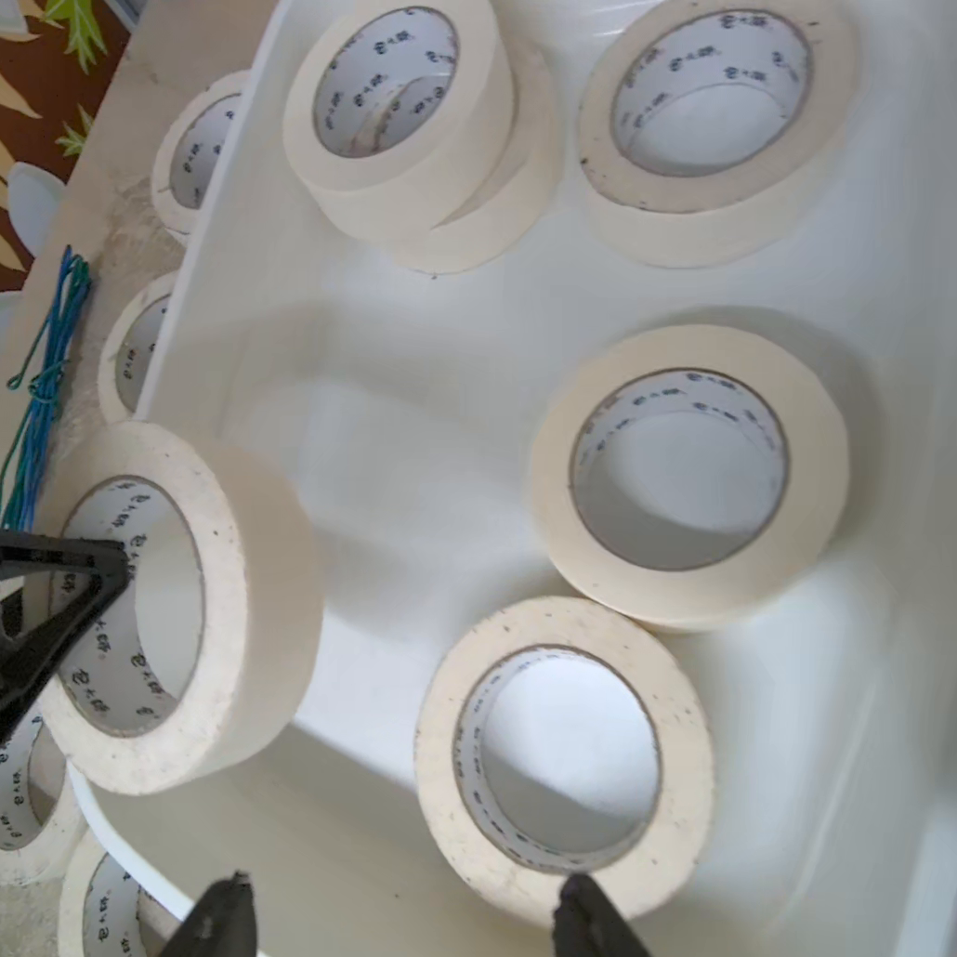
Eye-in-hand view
<question>If this photo were printed as a transparency, would the roll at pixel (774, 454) appear on the right or left when viewed face-down?</question>
<answer>left</answer>
<question>Scanning the image left to right, which of the roll or the art tape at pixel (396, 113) would the arm reach last?</question>
<answer>the roll</answer>
